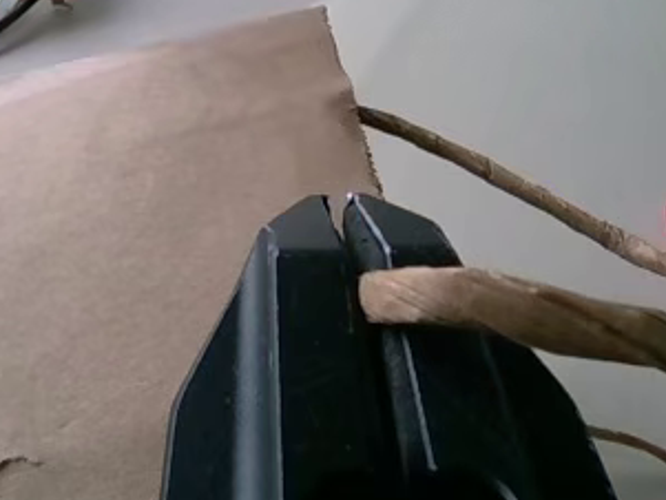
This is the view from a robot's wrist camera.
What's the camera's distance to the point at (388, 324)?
~6.9 cm
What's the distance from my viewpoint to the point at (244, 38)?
~19.1 cm
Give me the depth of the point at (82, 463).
~11.2 cm
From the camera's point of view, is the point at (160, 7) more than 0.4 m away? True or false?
true
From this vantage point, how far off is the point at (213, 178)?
~15.3 cm
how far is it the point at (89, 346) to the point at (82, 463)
~2.1 cm
